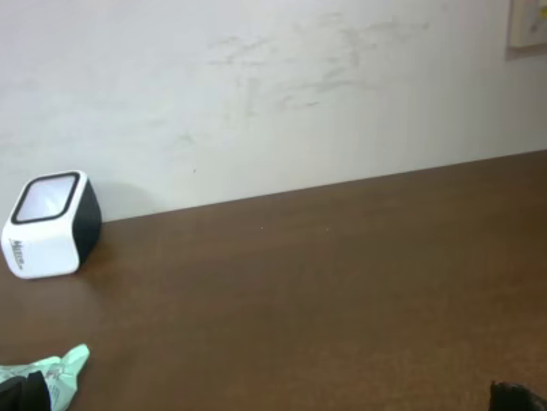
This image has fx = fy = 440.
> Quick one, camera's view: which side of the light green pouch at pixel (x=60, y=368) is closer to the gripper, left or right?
right
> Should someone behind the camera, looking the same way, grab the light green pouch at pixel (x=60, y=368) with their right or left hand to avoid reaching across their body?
left
